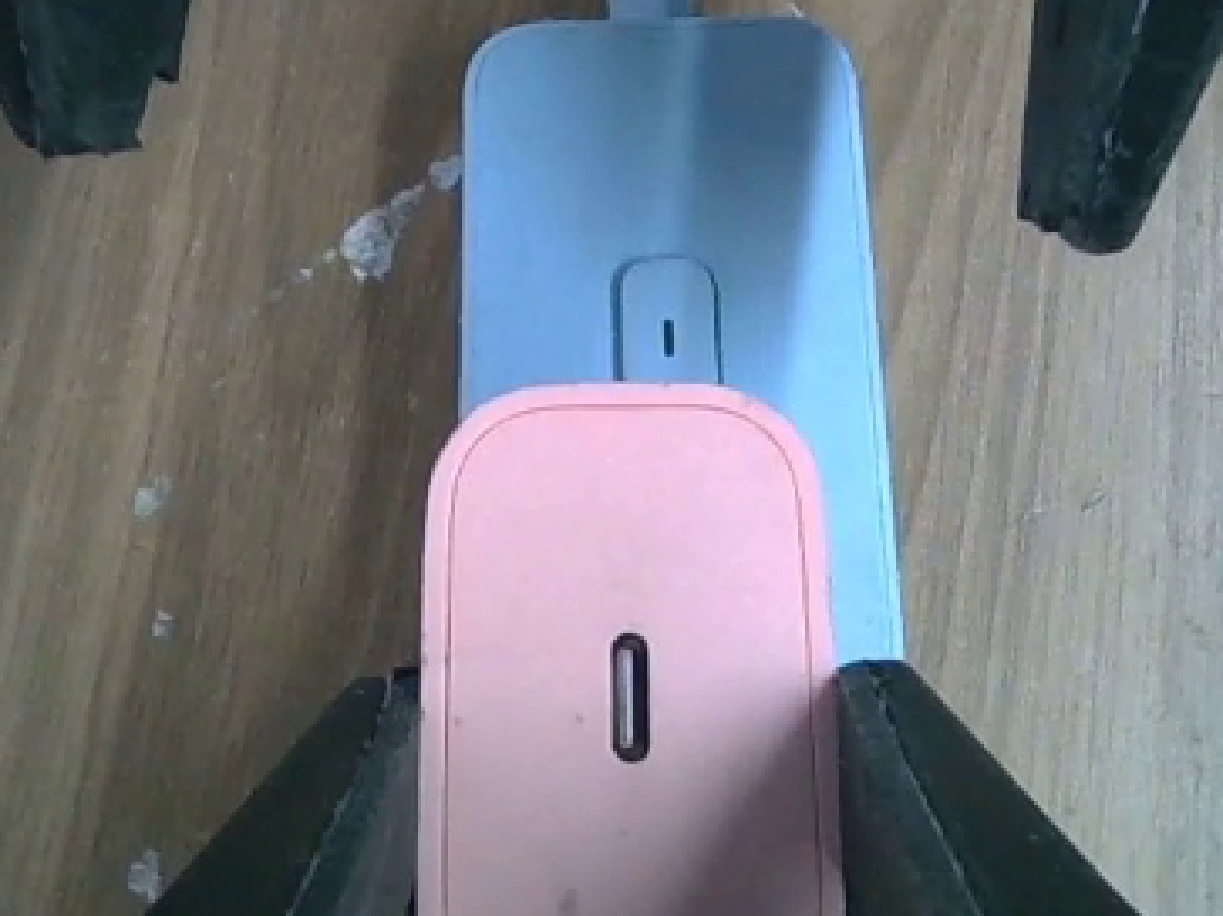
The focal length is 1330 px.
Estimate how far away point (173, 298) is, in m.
0.168
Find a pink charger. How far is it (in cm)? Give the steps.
Pixel: (628, 877)
Edge pixels: (426, 722), (833, 722)
Size in pixels = 833 − 426 = 407 px
Real size ≈ 2.7 cm
Distance = focal length × real size ÷ size in pixels = 1330 × 2.7 ÷ 407 = 8.8 cm
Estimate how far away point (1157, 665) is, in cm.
15.5
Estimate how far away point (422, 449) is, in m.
0.162
